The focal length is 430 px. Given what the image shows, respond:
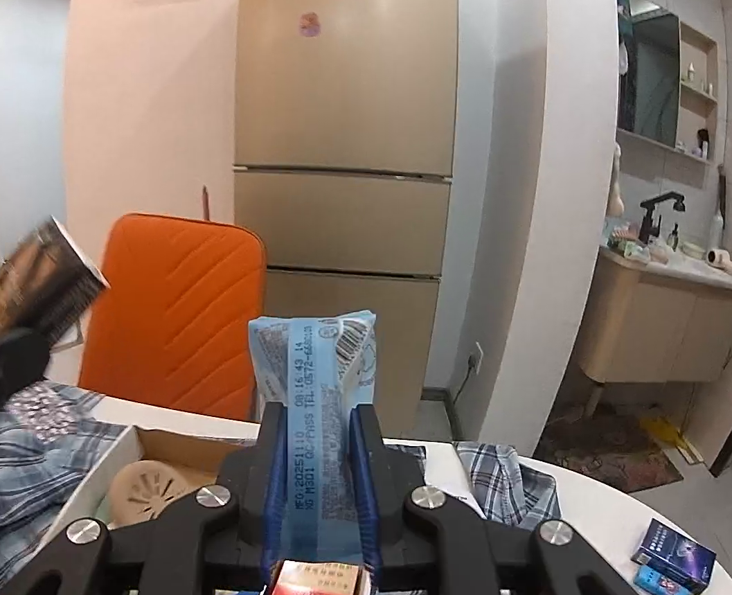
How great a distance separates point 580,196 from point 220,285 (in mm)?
968

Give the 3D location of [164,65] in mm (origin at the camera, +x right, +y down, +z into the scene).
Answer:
(-719, -874, 1281)

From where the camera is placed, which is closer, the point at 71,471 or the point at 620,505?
the point at 71,471

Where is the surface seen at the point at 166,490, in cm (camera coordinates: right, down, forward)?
(-16.0, 16.0, 29.6)

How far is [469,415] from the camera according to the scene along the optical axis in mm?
1460

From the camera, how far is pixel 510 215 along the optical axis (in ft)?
4.105

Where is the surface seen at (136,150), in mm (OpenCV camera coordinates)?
(-867, -576, 1395)

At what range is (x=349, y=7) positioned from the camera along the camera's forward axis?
32.17 inches

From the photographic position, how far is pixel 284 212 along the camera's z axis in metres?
0.991

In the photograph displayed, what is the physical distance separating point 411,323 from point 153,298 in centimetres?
66.1

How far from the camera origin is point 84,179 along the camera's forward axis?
1422mm

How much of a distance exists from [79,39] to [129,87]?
37.1 centimetres

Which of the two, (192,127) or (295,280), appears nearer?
(295,280)

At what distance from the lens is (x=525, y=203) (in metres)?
1.121

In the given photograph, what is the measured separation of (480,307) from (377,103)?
833mm

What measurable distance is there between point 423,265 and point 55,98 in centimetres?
320.3

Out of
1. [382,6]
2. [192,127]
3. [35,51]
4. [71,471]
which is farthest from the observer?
[35,51]

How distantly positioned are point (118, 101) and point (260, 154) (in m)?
0.898

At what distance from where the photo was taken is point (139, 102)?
132.6 cm

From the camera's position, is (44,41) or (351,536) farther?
(44,41)

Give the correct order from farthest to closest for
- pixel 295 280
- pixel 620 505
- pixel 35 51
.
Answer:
1. pixel 35 51
2. pixel 295 280
3. pixel 620 505

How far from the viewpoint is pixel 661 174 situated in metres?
1.423

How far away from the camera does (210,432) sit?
42.9cm
